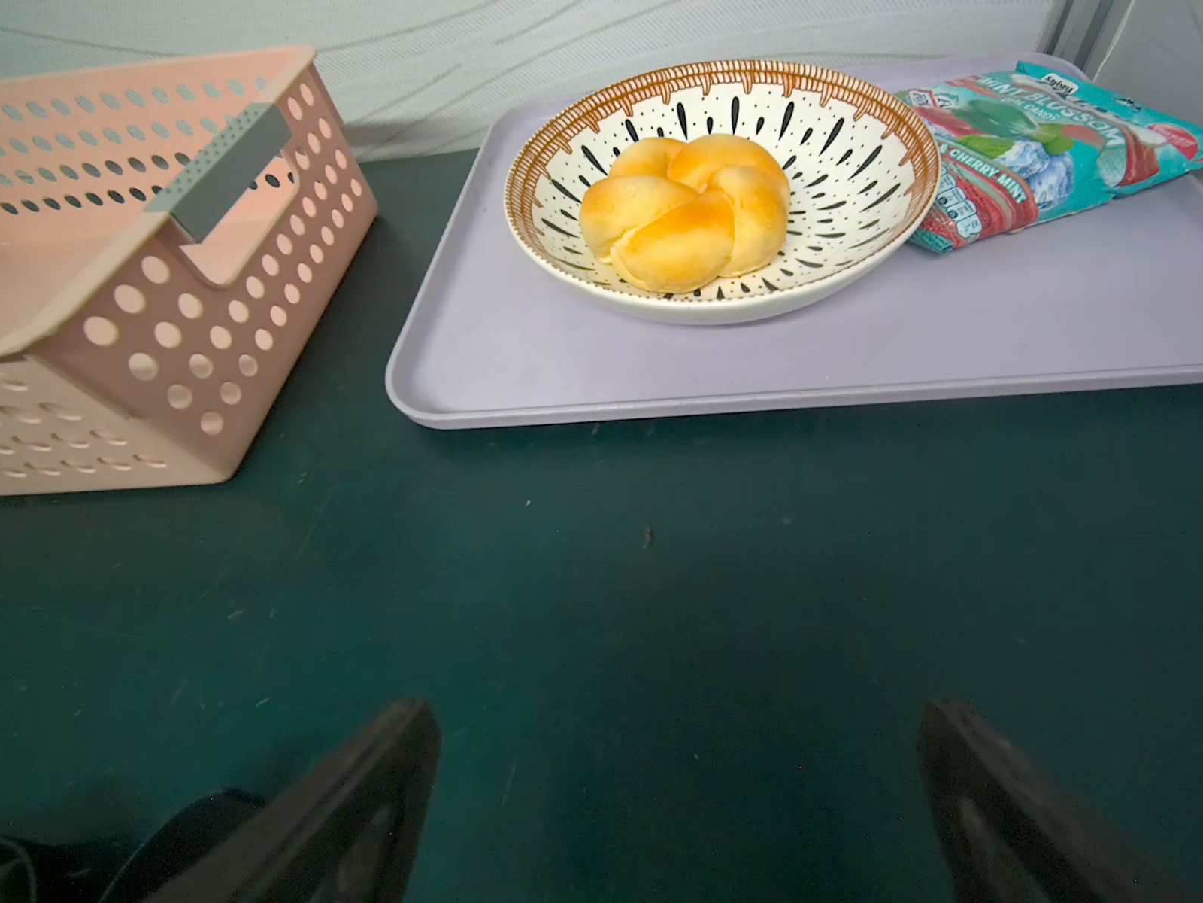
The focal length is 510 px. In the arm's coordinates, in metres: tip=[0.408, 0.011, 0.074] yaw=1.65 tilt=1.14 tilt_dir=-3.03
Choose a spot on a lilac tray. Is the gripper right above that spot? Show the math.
Lilac tray: pixel (1140, 293)
Spot straight below the gripper: (688, 778)
Gap right in the image ≈ 0.206 m
Gap up in the image ≈ 0.170 m
Image right, in the arm's axes = (cos(yaw), sin(yaw)) = (cos(1.65), sin(1.65)) = (-0.079, 0.997)
Image up, in the arm's axes = (-sin(yaw), cos(yaw)) = (-0.997, -0.079)
Move = gap right × image right + gap up × image up = 0.206 × (-0.079, 0.997) + 0.170 × (-0.997, -0.079) = (-0.186, 0.192) m
Target = tip + move = (0.408, 0.011) + (-0.186, 0.192) = (0.222, 0.203) m
Distance to move = √((-0.186)² + 0.192²) = 0.267 m
Lined up (within 0.02 m)? 0.267 ≥ 0.02, so no
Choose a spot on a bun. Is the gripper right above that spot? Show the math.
Bun: pixel (683, 217)
Spot straight below the gripper: (688, 778)
Gap right in the image ≈ 0.003 m
Gap up in the image ≈ 0.194 m
Image right, in the arm's axes = (cos(yaw), sin(yaw)) = (cos(1.65), sin(1.65)) = (-0.079, 0.997)
Image up, in the arm's axes = (-sin(yaw), cos(yaw)) = (-0.997, -0.079)
Move = gap right × image right + gap up × image up = 0.003 × (-0.079, 0.997) + 0.194 × (-0.997, -0.079) = (-0.194, -0.012) m
Target = tip + move = (0.408, 0.011) + (-0.194, -0.012) = (0.214, -0.001) m
Distance to move = √((-0.194)² + (-0.012)²) = 0.194 m
Lined up (within 0.02 m)? 0.194 ≥ 0.02, so no
